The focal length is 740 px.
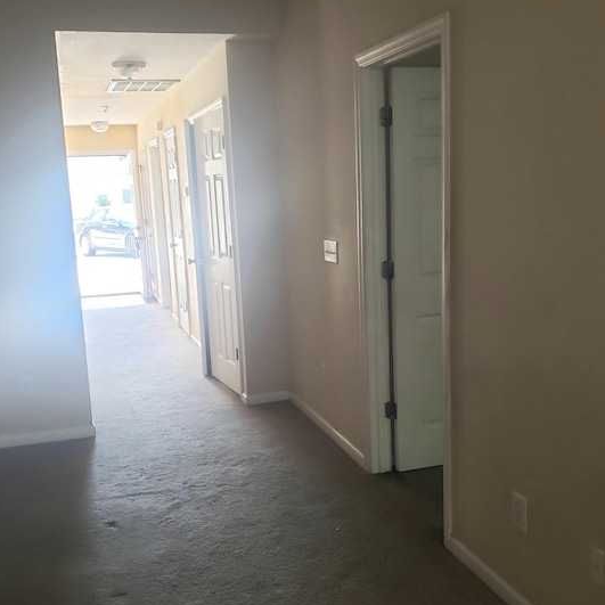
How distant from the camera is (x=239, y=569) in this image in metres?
2.97

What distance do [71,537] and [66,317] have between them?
1.65 m

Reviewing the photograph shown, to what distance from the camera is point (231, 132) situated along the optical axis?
495cm

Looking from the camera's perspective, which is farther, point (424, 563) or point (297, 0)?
point (297, 0)

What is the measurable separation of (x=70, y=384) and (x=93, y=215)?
487 inches

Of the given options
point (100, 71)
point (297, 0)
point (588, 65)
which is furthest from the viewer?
point (100, 71)

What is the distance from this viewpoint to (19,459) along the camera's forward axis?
14.3ft

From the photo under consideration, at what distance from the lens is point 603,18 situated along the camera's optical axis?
6.42 ft

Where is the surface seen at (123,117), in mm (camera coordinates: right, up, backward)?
(-2217, 2289, -9327)

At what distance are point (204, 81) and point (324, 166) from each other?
74.0 inches

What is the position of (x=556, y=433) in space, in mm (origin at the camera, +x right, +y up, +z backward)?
(798, -411, -2297)

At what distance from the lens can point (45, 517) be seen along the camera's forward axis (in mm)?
3561

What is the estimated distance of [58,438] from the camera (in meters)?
4.69

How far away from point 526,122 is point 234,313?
332 centimetres

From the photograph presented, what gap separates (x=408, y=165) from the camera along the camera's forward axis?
3615 mm

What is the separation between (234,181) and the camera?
5.00 meters

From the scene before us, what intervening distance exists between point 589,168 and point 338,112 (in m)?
2.03

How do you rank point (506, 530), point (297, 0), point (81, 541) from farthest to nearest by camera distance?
point (297, 0), point (81, 541), point (506, 530)

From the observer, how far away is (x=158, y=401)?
5.42 metres

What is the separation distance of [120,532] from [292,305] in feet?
7.02

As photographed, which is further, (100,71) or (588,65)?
(100,71)

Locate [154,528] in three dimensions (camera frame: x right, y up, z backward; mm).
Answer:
(-675, -1029, -3381)
